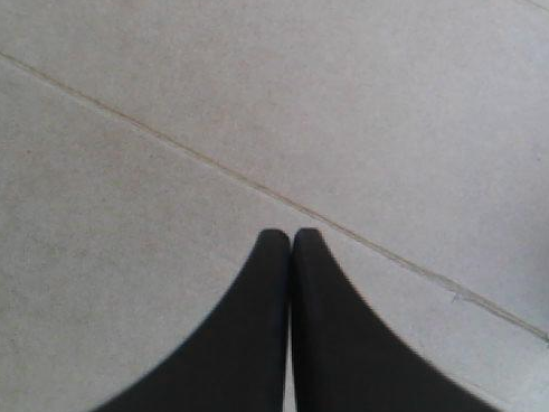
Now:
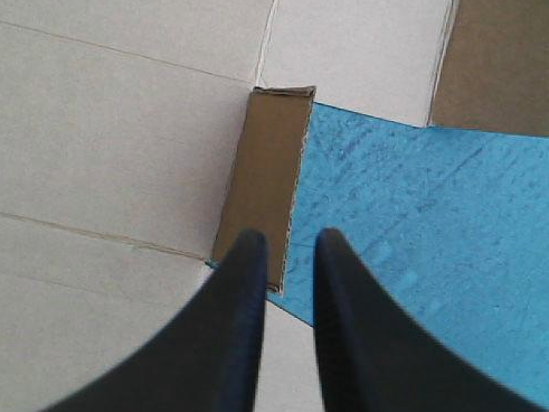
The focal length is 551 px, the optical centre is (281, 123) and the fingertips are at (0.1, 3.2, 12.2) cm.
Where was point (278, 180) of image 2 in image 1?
out of view
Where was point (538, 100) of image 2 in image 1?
out of view
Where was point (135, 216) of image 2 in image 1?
[470, 254]
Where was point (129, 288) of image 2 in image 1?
[434, 349]
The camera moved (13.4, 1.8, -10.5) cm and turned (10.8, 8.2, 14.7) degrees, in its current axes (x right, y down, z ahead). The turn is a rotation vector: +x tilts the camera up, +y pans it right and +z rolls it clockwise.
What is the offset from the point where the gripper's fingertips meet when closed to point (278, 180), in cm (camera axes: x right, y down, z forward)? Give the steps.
Same point in image 1: out of view, so can't triangulate
Depth by eye ≈ 24.3 cm
Right of the camera = (x - centre x) * depth / focal length = (278 - 281) * 24.3 / 551 = -0.1 cm
Down from the camera = (y - centre y) * depth / focal length = (180 - 123) * 24.3 / 551 = 2.5 cm
Offset = (right, down, depth) - fingertips = (-0.1, 2.5, 24.3) - (0.1, 3.2, 12.2) = (-0.2, -0.7, 12.1) cm
Between the fingers? no
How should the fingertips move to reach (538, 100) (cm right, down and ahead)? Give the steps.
Same point in image 1: out of view, so can't triangulate
Depth by eye ≈ 29.1 cm
Right of the camera ≈ 13.4 cm
Down from the camera ≈ -1.2 cm
Offset = (right, down, depth) - fingertips = (13.4, -1.2, 29.1) - (0.1, 3.2, 12.2) = (13.3, -4.4, 16.9) cm
Between the fingers? no
